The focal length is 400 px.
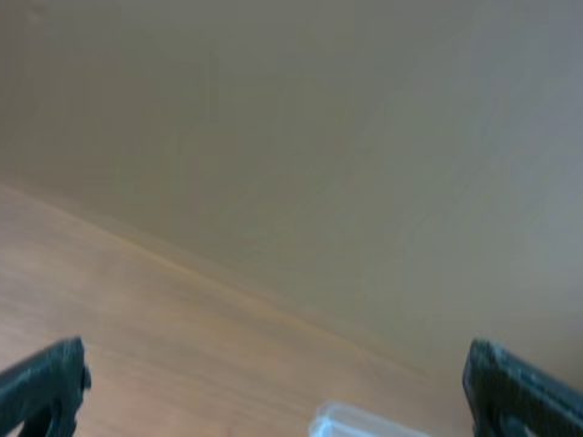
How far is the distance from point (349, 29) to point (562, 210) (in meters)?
0.363

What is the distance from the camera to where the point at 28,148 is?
0.510 metres

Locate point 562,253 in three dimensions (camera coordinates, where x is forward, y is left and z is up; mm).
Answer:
(550, -373, -48)

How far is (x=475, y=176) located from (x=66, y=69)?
0.525 m

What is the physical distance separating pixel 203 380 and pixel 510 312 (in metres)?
0.455

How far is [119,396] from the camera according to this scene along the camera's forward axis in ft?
1.143

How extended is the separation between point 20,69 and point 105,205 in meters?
0.194

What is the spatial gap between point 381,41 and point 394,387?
1.560 ft

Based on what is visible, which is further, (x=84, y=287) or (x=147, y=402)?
(x=84, y=287)

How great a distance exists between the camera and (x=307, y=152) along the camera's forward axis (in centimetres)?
50.0

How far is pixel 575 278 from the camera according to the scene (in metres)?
0.566

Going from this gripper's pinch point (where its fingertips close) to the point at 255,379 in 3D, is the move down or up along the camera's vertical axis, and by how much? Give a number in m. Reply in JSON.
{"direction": "down", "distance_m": 0.154}

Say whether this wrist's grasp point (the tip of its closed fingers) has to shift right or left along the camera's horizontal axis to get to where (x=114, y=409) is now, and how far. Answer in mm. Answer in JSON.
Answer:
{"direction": "left", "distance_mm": 149}

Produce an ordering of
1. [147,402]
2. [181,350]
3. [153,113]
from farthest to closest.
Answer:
[153,113], [181,350], [147,402]

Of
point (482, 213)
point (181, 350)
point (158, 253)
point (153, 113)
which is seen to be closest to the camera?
point (181, 350)

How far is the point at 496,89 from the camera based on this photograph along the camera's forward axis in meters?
0.462

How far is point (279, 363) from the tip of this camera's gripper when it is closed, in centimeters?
44.1

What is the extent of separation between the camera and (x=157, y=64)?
46.0cm

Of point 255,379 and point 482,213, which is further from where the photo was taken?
point 482,213

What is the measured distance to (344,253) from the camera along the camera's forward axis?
1.824ft

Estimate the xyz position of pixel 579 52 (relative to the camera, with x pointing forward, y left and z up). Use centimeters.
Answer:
(44.2, -31.8, 18.3)

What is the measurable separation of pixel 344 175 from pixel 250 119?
138 millimetres

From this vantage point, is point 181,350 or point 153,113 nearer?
point 181,350

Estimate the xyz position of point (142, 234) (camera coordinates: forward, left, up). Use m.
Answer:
(0.551, 0.211, -0.023)

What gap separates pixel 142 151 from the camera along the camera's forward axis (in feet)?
1.659

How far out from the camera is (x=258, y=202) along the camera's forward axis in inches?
20.84

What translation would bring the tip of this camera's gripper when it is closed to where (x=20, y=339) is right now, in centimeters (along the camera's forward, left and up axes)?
(25.1, 24.3, -7.6)
